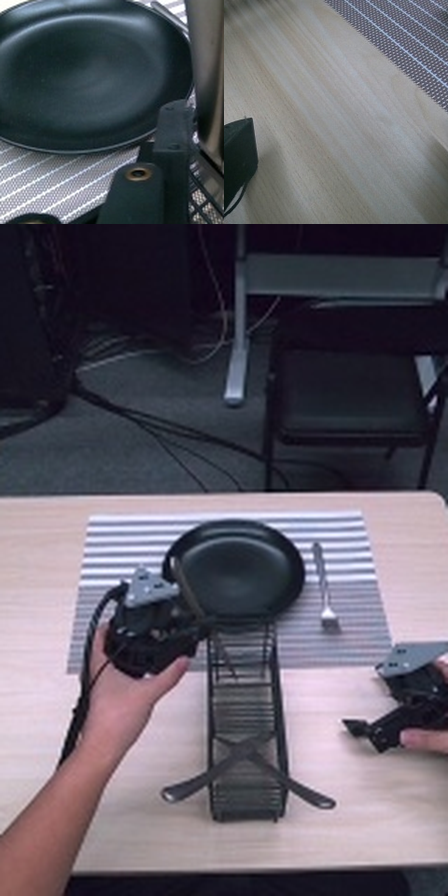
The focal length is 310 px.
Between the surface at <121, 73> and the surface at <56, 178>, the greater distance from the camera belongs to the surface at <121, 73>.
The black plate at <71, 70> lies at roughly 315 millimeters from the camera.
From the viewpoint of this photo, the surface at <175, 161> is 74 millimeters away.
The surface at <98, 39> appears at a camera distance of 338 millimeters.
